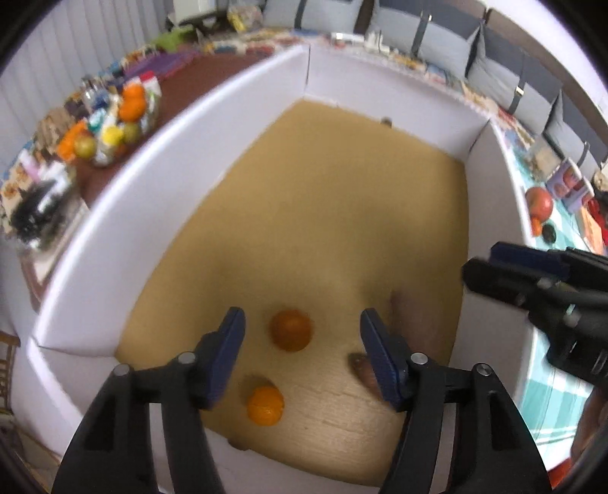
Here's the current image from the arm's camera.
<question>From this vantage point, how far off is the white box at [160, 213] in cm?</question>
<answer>17.4 cm</answer>
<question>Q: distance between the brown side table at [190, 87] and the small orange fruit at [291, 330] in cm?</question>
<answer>70.1 cm</answer>
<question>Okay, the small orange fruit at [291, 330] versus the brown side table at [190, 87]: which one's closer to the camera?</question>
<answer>the small orange fruit</answer>
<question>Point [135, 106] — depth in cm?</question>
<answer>33.4 cm</answer>
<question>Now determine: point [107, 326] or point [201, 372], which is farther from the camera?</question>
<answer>point [107, 326]</answer>
